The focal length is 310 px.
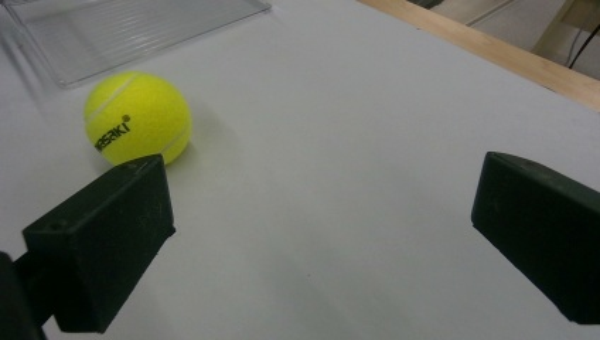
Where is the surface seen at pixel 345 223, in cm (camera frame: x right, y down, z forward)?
(3.1, 3.6, 20.8)

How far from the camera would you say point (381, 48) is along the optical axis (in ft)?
1.125

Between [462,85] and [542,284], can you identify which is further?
[462,85]

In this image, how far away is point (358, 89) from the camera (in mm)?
297

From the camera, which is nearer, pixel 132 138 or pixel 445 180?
pixel 132 138

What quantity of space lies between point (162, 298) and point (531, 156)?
11.33 inches

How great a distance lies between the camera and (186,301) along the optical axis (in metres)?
0.175

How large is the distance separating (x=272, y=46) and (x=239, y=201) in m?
0.202

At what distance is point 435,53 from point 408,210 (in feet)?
0.704

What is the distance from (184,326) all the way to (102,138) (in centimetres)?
12.2

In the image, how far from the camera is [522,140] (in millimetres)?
257

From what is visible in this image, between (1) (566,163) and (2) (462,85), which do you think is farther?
(2) (462,85)

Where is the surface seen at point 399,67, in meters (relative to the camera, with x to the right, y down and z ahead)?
(0.105, -0.107, 0.322)

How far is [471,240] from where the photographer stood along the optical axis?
0.200 metres

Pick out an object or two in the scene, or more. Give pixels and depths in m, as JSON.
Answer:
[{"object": "ball", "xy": [137, 118], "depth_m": 0.187}]

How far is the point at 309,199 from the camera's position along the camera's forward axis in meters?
0.219

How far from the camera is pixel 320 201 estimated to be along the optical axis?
218 millimetres

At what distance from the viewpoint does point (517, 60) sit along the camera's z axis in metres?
0.377
